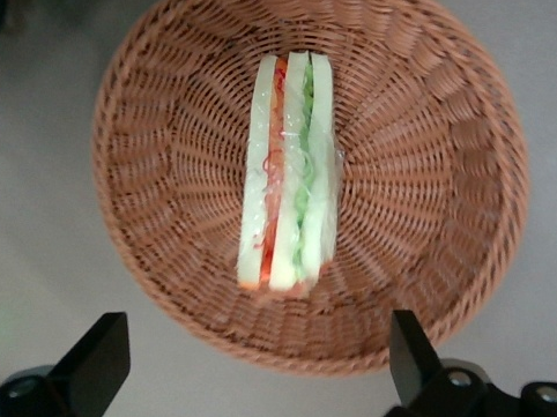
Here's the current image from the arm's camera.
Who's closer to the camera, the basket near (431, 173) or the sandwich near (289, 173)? That's the sandwich.
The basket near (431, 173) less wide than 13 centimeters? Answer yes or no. no
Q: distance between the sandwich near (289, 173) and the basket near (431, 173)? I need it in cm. 11.7 centimeters
